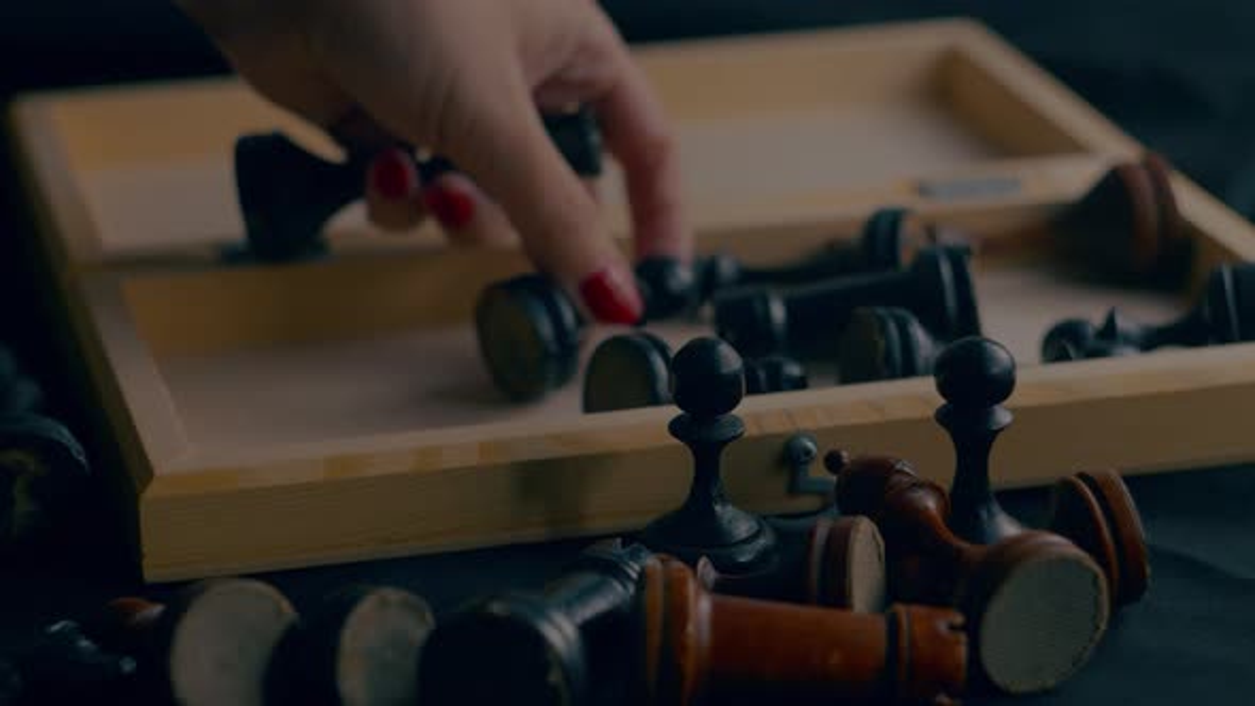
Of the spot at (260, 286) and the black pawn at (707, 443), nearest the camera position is the black pawn at (707, 443).
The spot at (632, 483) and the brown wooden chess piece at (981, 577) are 8 cm apart.
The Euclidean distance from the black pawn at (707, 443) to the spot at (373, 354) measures 14 cm.
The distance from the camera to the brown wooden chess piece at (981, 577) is 49 cm.
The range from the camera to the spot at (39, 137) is 75 cm.
